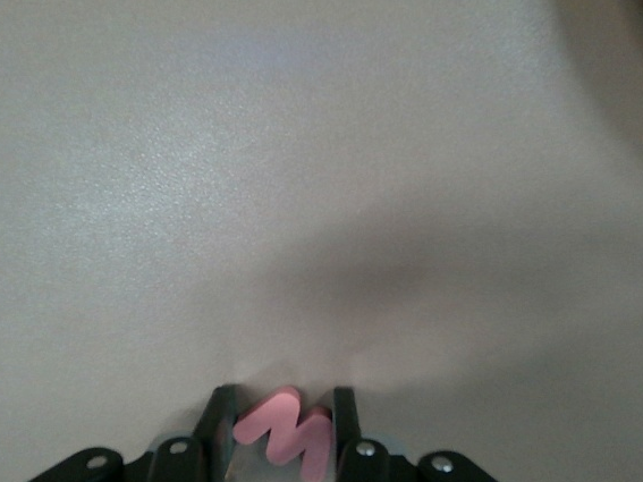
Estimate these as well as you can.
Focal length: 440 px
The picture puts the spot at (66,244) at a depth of 16 centimeters.
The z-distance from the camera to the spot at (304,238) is 15 centimeters.
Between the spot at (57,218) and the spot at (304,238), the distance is 9 centimeters.
